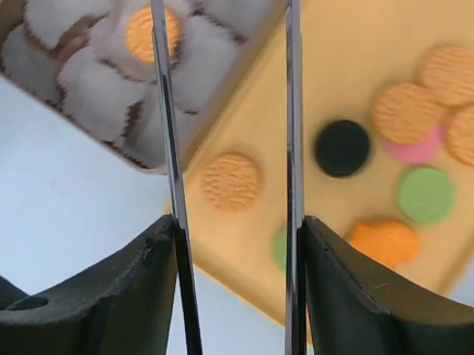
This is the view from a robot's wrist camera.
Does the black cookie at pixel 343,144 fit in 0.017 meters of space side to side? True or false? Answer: false
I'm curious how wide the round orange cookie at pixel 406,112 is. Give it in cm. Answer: Around 4.8 centimeters, I'd say.
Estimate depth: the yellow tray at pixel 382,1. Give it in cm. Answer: That's 34.1 centimeters.
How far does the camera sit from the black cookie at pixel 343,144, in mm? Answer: The depth is 332 millimeters.
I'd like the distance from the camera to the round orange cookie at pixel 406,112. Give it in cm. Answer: Looks like 32.0 centimeters.
